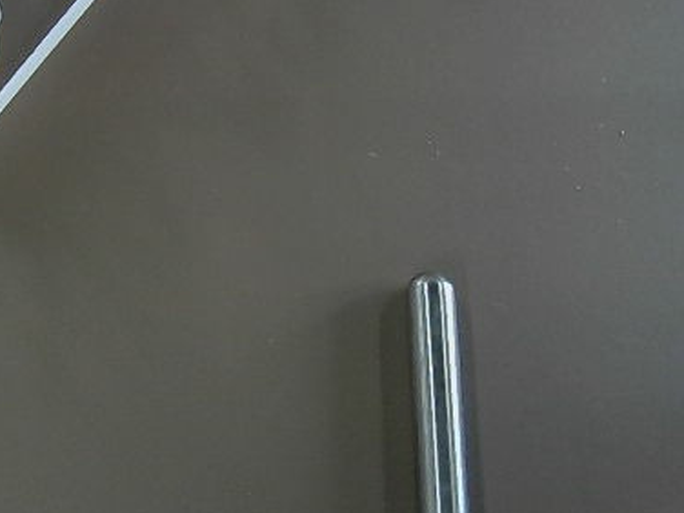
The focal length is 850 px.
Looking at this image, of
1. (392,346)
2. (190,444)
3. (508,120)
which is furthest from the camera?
(508,120)

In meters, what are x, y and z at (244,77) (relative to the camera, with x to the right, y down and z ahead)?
(-0.052, -0.095, 0.446)

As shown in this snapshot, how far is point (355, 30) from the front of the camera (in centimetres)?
46.1

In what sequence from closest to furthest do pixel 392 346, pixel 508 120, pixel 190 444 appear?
pixel 190 444 → pixel 392 346 → pixel 508 120

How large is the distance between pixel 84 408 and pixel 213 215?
0.115m

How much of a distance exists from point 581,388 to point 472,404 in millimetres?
58

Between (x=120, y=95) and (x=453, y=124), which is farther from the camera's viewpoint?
(x=453, y=124)

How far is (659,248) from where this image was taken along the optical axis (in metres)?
0.470

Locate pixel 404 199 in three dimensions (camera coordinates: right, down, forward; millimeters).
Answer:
(33, -30, 450)

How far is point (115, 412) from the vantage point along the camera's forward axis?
0.405 m

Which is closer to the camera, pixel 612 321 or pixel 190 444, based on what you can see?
pixel 190 444

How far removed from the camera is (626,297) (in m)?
0.462

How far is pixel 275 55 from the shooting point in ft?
1.479

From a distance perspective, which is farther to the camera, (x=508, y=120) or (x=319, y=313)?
(x=508, y=120)

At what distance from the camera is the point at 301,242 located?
1.430 feet

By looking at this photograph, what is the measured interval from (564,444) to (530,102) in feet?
0.594

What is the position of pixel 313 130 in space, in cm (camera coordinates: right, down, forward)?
(-1.5, -6.7, 44.7)

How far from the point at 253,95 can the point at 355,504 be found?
8.46 inches

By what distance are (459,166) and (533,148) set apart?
0.043 meters

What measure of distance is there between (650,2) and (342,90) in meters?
0.186

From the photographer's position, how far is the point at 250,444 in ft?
1.359

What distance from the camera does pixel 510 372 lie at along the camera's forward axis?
0.444 meters

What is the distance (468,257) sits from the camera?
1.478 feet
